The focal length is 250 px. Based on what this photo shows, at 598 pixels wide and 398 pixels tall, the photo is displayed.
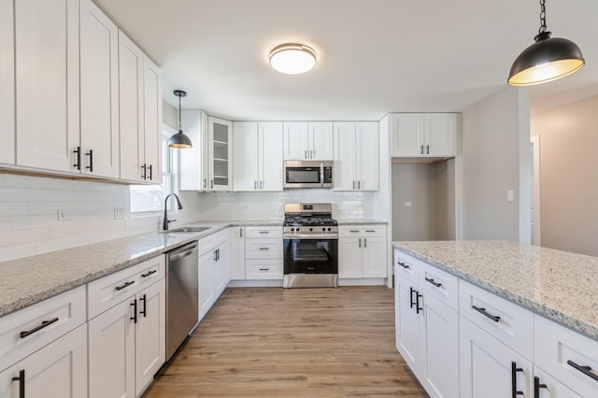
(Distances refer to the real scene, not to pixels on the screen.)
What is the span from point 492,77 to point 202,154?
3.38 metres

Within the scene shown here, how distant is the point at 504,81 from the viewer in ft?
8.41

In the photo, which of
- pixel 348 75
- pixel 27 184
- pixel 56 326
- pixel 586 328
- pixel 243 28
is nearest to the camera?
pixel 586 328

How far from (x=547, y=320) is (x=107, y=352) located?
180cm

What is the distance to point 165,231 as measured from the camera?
8.81ft

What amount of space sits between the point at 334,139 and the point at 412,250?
259cm

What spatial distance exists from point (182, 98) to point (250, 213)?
1.93 m

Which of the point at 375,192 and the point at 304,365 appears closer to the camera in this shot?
the point at 304,365

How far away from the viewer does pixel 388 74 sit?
7.94ft

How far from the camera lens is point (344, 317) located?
2.66m

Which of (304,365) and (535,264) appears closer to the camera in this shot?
(535,264)

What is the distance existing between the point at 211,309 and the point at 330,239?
1.72 m

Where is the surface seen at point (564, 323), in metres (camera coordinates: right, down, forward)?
(0.73, 0.34, 0.69)

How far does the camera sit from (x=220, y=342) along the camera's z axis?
7.25ft

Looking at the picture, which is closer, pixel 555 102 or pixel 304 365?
pixel 304 365

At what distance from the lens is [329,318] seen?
2641 mm

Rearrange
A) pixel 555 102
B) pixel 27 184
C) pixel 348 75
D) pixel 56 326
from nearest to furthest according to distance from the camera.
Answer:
pixel 56 326
pixel 27 184
pixel 348 75
pixel 555 102

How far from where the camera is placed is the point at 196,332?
2.39m

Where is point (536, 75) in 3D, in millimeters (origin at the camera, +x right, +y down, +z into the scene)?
(1349, -702, 1423)

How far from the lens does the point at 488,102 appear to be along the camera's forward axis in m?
2.97

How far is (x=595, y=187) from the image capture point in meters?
3.02

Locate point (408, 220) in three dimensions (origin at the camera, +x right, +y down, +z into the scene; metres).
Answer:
(1.88, 0.38, 4.29)

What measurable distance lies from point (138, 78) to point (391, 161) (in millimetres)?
3356
